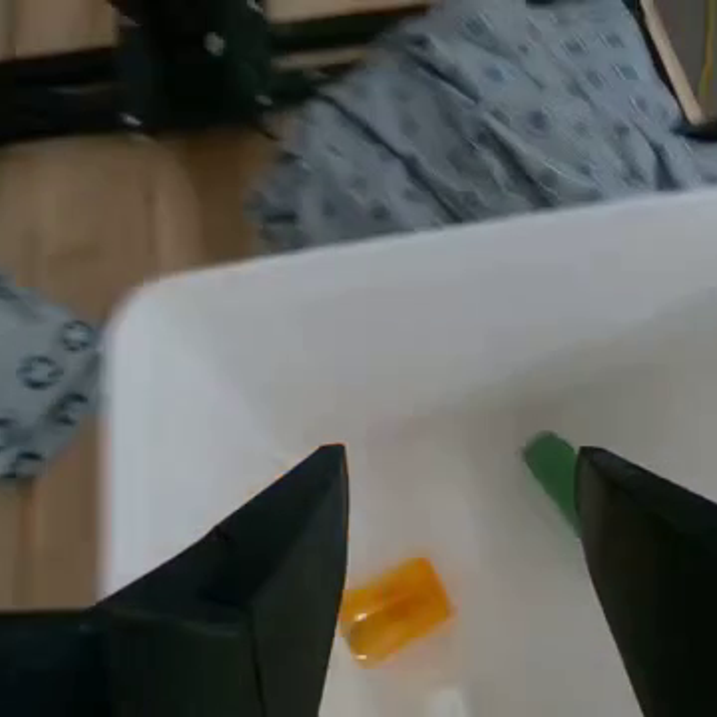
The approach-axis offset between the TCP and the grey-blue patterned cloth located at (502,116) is 13 inches.
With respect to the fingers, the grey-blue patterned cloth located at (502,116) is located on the right.
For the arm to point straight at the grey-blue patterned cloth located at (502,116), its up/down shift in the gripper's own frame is 2 inches up.
